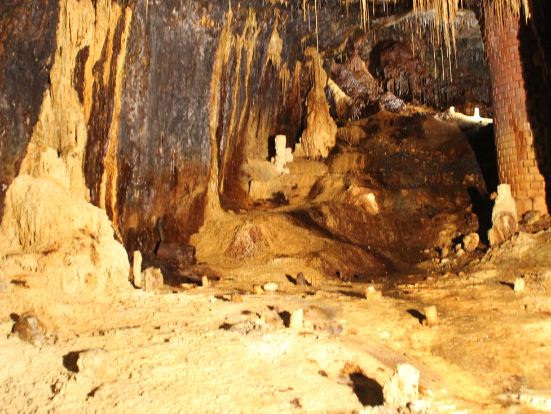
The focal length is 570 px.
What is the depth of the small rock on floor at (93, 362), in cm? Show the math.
Endpoints: (76, 363), (109, 363)
Real size ≈ 24.4 cm
Size in the image = 109 - 76 = 33 px
Depth = focal length · real size / size in the image = 570 · 24.4 / 33 = 421.5 cm
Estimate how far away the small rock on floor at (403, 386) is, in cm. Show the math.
Endpoints: (400, 363), (400, 408)
Real size ≈ 29.9 cm
Size in the image = 408 - 363 = 45 px
Depth = focal length · real size / size in the image = 570 · 29.9 / 45 = 378.7 cm
